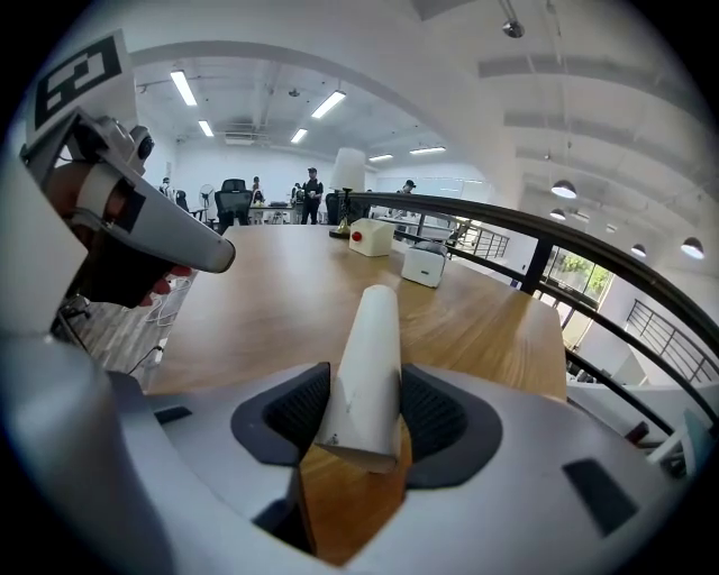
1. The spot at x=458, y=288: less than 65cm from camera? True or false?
True.
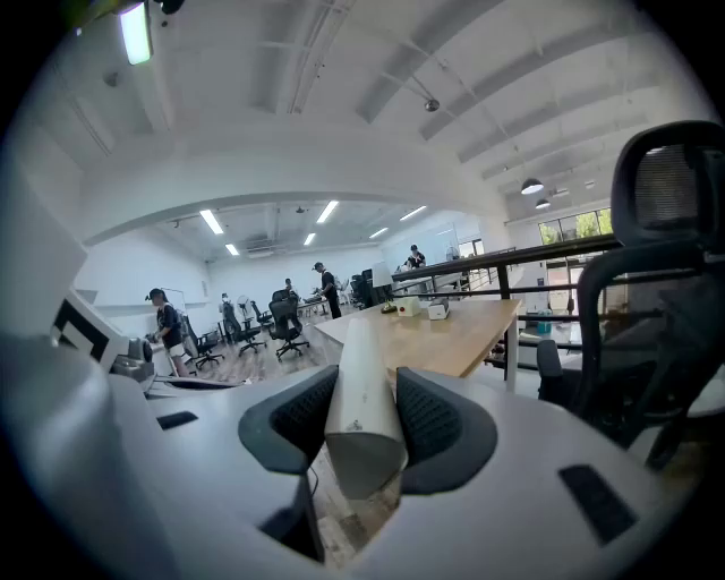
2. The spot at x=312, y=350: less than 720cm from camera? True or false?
True.
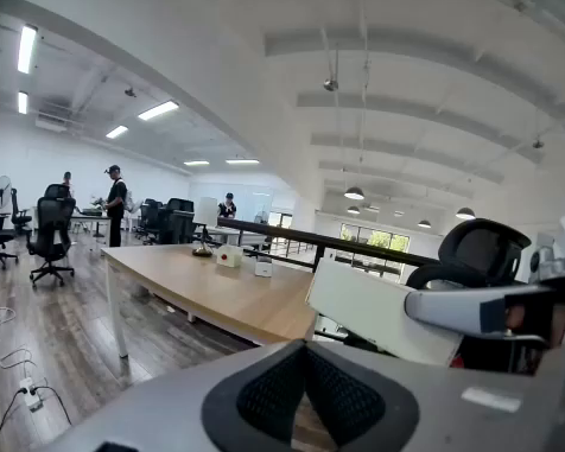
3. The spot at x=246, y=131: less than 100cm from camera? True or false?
False.
